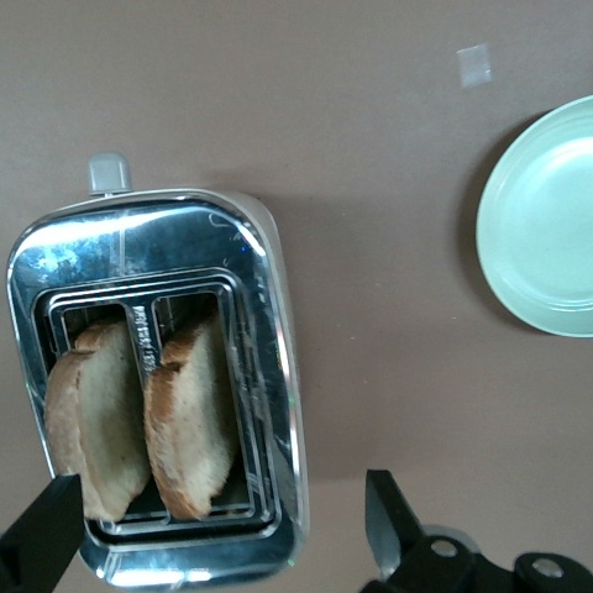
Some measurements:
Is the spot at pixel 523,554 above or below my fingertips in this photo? In the photo, the spot at pixel 523,554 is below the fingertips.
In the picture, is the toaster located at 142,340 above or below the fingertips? The toaster located at 142,340 appears above the fingertips in the picture.
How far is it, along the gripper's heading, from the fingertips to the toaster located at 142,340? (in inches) Approx. 4.0 inches.
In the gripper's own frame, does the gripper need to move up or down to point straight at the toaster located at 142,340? Move the gripper up.
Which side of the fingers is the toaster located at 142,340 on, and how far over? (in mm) Approximately 52 millimetres to the left.
